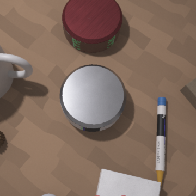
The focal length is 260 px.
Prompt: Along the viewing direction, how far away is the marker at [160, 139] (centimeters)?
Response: roughly 33.3 centimeters

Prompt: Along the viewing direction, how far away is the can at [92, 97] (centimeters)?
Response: roughly 31.9 centimeters

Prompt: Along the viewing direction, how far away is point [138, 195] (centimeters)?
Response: roughly 29.7 centimeters

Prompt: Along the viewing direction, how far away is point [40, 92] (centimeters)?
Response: roughly 35.4 centimeters

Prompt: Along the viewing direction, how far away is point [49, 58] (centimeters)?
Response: roughly 37.0 centimeters

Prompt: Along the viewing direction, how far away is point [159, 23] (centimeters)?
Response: roughly 39.6 centimeters

